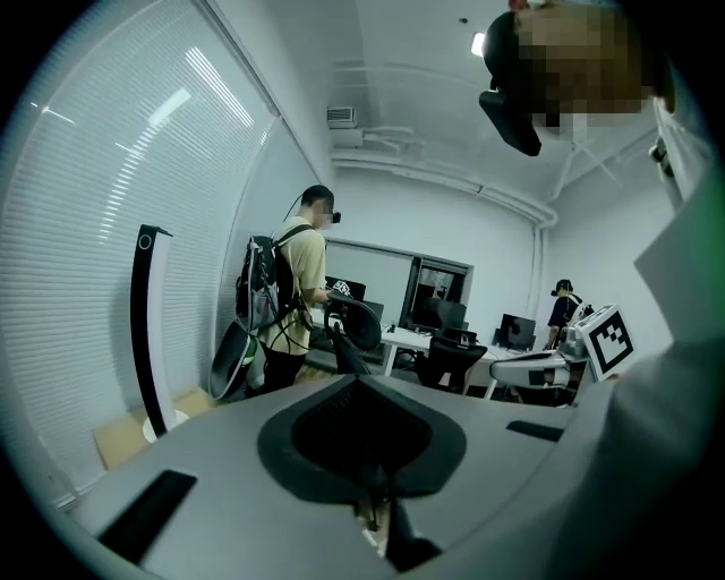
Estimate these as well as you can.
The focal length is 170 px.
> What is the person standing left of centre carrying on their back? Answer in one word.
Backpack
> Distance of the spot at (201, 271) from the lens, in m?
0.77
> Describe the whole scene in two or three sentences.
A wide fisheye camera looks across a pale surface into a white room with exposed pipes near the ceiling. A person in a light yellow shirt stands left of centre, another person in dark clothes is farther back on the right, and a blurred face is close to the camera at the top right. Desks with monitors and dark office chairs are at the back.
> Give me the depth of the backpack seen at (262, 283). Use m.
0.70
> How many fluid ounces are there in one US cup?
There are 8 US fluid ounces in one US cup.
> How far away from the viewer does the spot at (347, 316) sit, in m?
0.58
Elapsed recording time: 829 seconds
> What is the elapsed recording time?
829 seconds
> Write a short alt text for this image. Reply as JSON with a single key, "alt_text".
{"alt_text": "Fisheye view of a white-walled room with people, desks, monitors and office chairs"}
